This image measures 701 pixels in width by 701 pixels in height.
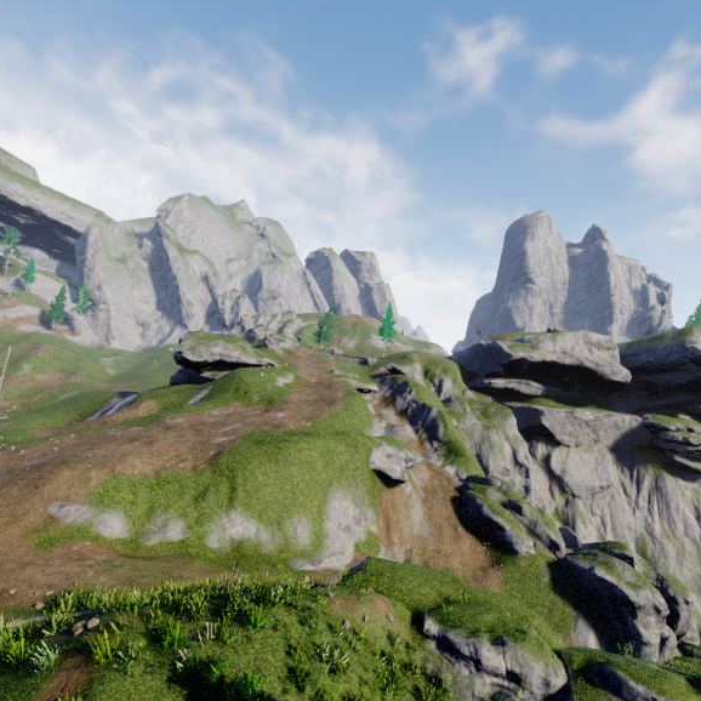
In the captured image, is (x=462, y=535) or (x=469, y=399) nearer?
(x=462, y=535)

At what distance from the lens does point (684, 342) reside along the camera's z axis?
59.7 metres

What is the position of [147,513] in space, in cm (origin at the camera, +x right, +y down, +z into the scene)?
(-1146, 929, 2170)

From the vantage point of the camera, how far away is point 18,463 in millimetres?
23858

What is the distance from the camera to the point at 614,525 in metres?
53.0

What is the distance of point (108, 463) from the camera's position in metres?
23.1

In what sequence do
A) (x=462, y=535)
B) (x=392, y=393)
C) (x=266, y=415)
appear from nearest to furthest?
(x=462, y=535)
(x=266, y=415)
(x=392, y=393)

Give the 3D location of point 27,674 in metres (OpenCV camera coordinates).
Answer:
(-8.09, 8.16, 9.52)

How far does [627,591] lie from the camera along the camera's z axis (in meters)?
23.3

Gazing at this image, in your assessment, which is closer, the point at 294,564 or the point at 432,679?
the point at 432,679

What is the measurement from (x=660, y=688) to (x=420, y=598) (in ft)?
26.9

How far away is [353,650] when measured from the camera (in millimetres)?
12630

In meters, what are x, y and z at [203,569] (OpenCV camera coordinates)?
(-7.46, 11.16, 19.35)

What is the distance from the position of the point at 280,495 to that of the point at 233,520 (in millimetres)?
3272

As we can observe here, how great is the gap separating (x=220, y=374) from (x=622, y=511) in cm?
6001

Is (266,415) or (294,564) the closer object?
(294,564)

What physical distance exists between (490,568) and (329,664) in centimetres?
2115

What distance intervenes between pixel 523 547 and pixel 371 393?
30.7m

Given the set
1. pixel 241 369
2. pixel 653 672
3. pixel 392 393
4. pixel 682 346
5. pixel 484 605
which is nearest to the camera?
pixel 653 672

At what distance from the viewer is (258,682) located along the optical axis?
31.6ft

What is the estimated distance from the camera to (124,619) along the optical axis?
10.8 m

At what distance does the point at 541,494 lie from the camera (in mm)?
54672

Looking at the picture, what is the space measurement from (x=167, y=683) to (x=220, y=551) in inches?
523
